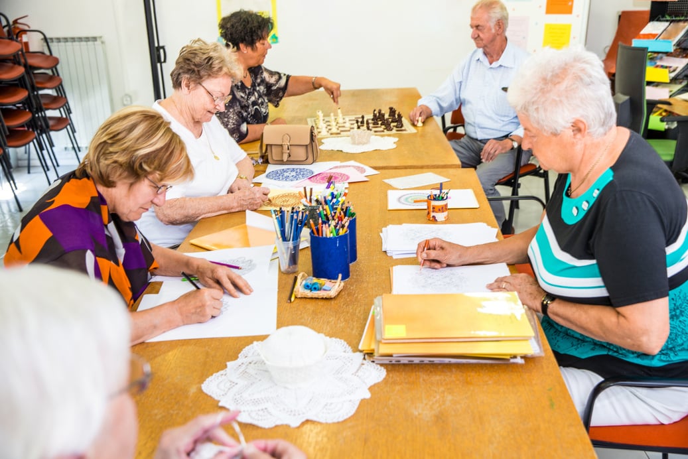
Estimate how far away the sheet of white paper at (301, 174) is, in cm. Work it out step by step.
Endpoints: (253, 180), (339, 162)
Physical size ≈ 38.4 cm
Size in pixels = √((339 - 253)² + (180 - 162)²) = 88 px
Focal length ≈ 600 px
Depth = focal length · physical size / size in pixels = 600 · 38.4 / 88 = 261.8 cm
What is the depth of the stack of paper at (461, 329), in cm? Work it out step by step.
Endpoints: (364, 327), (537, 328)
Physical size ≈ 36.1 cm
Size in pixels = √((537 - 364)² + (328 - 327)²) = 173 px
Depth = focal length · physical size / size in pixels = 600 · 36.1 / 173 = 125.2 cm
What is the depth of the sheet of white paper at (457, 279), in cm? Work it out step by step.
Endpoints: (390, 275), (510, 273)
Physical size ≈ 32.2 cm
Size in pixels = √((510 - 390)² + (275 - 273)²) = 120 px
Depth = focal length · physical size / size in pixels = 600 · 32.2 / 120 = 161.0 cm
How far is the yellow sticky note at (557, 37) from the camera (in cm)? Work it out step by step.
Endpoints: (543, 36), (570, 35)
Physical size ≈ 24.4 cm
Size in pixels = √((570 - 543)² + (36 - 35)²) = 27 px
Depth = focal length · physical size / size in pixels = 600 · 24.4 / 27 = 542.2 cm
